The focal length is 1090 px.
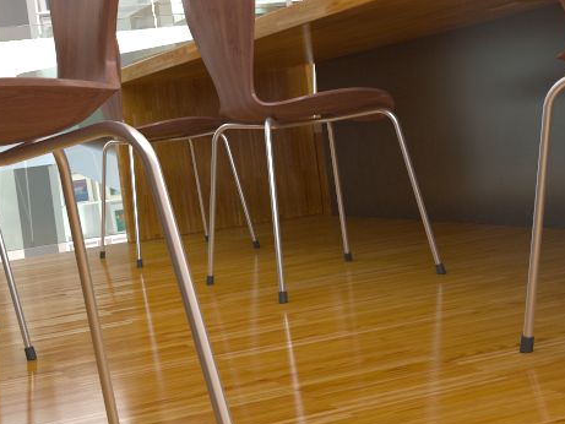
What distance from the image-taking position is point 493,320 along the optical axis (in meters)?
1.76

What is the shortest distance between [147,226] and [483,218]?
1.26 meters

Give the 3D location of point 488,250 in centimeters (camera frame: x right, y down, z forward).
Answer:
(47, 9, 258)

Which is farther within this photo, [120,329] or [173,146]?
[173,146]

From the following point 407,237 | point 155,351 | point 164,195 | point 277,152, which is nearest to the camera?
point 164,195

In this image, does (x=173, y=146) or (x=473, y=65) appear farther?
(x=173, y=146)

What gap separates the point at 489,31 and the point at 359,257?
754 mm

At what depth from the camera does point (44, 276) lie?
3082mm

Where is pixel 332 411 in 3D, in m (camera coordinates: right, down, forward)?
(0.06, 0.24, 1.32)

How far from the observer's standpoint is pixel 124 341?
192cm

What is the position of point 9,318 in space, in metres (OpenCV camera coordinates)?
(-0.60, 0.23, 2.35)

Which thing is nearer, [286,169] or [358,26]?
[358,26]

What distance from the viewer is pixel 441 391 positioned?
136cm

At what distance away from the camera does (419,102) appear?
3350mm

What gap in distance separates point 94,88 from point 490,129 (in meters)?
2.37

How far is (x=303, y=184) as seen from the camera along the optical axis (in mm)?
4092

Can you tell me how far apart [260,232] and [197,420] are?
234 cm

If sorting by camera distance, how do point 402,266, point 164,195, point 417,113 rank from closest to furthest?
point 164,195 → point 402,266 → point 417,113

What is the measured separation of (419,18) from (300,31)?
31cm

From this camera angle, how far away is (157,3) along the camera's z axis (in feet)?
18.2

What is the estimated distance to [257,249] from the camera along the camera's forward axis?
10.3 ft

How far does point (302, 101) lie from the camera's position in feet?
7.18

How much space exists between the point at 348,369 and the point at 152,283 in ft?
3.95
